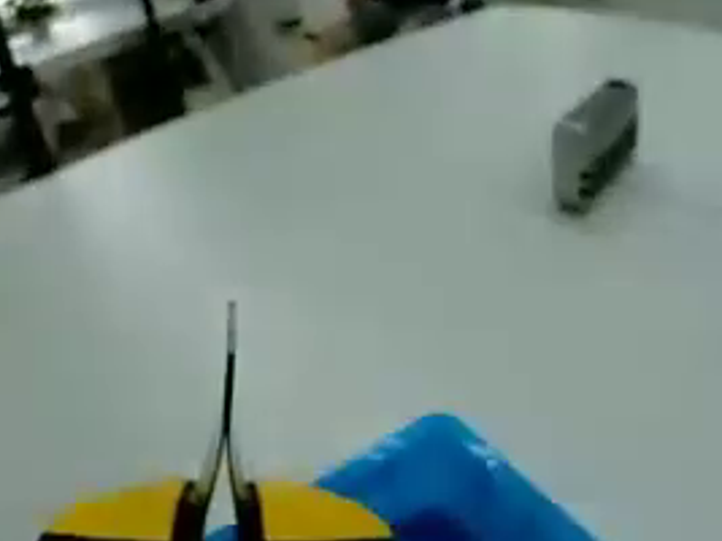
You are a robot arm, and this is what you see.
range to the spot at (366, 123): 620 mm.
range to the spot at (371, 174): 515 mm.
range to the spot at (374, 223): 442 mm.
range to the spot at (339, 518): 93 mm.
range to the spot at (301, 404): 298 mm.
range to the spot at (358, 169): 527 mm.
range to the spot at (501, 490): 187 mm.
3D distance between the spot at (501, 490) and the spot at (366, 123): 495 mm.
